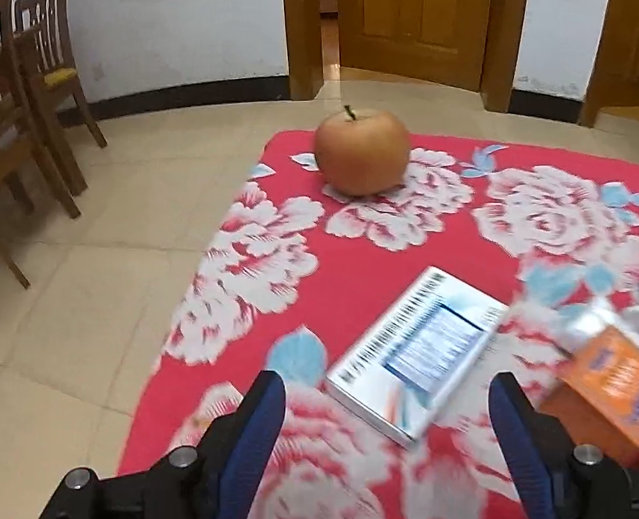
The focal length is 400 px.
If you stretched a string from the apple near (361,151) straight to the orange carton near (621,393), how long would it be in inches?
8.3
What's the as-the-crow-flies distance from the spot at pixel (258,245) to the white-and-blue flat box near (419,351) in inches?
5.4
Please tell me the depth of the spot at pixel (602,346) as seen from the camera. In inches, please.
5.3
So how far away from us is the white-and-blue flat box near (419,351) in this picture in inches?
6.9
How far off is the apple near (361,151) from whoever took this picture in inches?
10.2
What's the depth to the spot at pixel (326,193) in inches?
11.8
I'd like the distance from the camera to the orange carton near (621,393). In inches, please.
4.6
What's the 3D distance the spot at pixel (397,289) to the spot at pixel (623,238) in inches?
7.4
